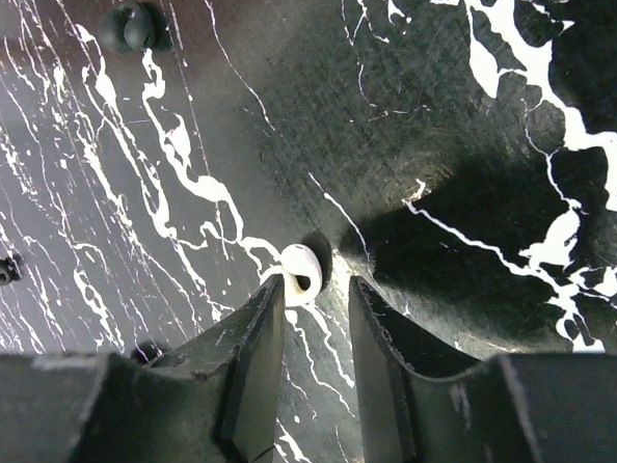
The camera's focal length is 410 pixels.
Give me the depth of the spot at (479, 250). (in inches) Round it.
It's roughly 5 in from the lens.

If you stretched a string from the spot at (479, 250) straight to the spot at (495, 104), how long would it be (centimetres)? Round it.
4 cm

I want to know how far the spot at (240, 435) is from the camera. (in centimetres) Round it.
It's roughly 7 cm from the lens.

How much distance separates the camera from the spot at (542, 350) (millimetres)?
Approximately 125 mm.

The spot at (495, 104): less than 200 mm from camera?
yes

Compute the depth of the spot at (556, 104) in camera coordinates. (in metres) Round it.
I'd estimate 0.10 m.

